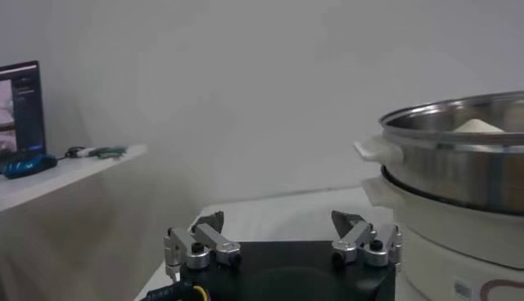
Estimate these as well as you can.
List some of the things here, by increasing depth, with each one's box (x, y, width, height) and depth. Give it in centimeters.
- white electric steamer pot: [355, 92, 169, 209]; 25.3 cm
- blue computer mouse: [2, 155, 55, 24]; 48.4 cm
- laptop: [0, 61, 46, 110]; 65.4 cm

